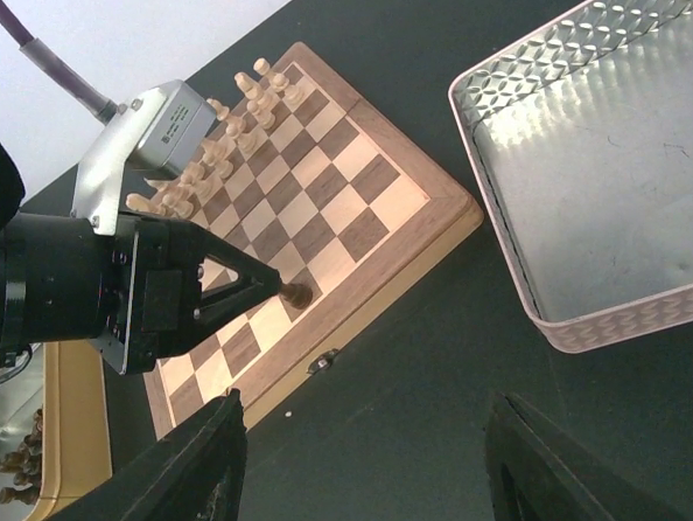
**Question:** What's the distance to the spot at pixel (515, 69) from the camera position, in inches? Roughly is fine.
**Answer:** About 11 in.

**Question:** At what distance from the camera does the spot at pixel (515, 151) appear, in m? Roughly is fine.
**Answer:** About 0.29 m.

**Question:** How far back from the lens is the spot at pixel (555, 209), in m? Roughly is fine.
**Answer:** About 0.26 m.

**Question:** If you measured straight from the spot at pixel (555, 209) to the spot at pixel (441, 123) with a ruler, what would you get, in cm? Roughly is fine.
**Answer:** About 12 cm.

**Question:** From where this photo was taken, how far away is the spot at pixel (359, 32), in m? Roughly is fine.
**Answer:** About 0.44 m.

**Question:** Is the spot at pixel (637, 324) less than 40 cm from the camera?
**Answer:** Yes.

